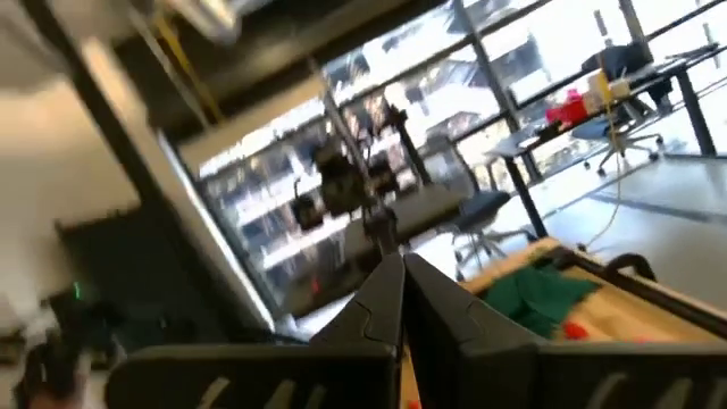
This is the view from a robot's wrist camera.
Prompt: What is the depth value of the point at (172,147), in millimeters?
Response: 3384 millimeters.

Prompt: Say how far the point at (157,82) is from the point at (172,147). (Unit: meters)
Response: 0.584 meters.

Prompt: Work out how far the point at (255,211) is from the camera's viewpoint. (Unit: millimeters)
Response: 3497 millimeters.

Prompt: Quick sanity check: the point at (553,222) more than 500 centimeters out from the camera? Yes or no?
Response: No.

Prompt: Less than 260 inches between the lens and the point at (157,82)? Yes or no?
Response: Yes.

